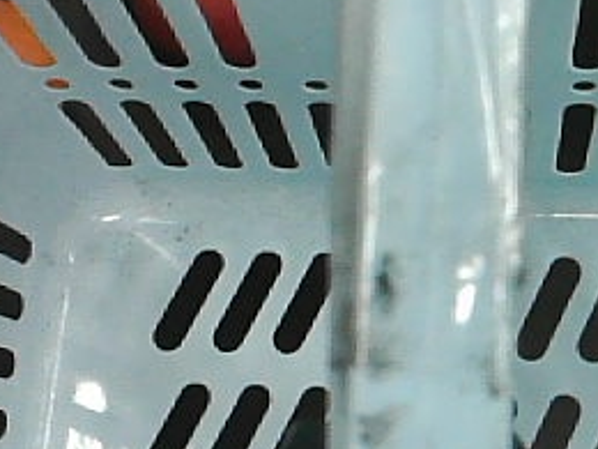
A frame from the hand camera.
Pixel x=136, y=164 has a depth from the camera of 34.9 centimeters.
Of pixel x=44, y=183 and pixel x=224, y=12, the one in front from the camera's view is pixel x=224, y=12.
Of pixel x=83, y=328 and pixel x=399, y=298, the lower depth value goes to pixel x=399, y=298.
The camera sees pixel x=470, y=217 at a depth of 8.8 centimeters.
The camera depth at pixel x=173, y=160 is 35.0 centimeters.
